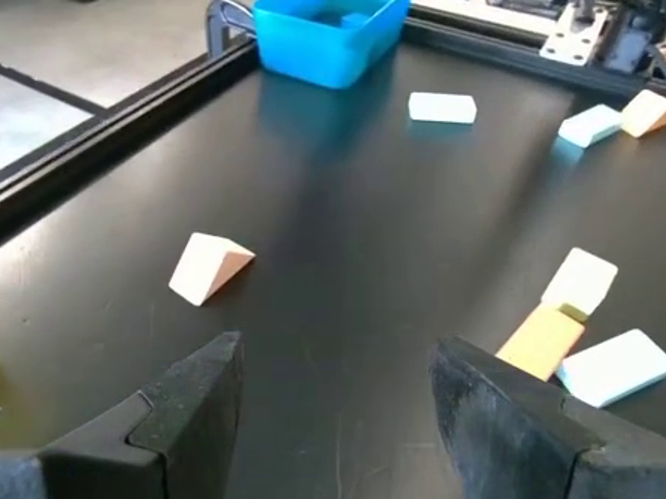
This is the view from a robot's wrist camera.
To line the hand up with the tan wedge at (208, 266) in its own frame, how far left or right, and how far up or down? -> left by 69 millimeters, then down by 49 millimeters
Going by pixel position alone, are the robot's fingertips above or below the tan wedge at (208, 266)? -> below
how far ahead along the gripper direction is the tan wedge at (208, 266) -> approximately 203 millimeters
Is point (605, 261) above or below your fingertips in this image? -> above
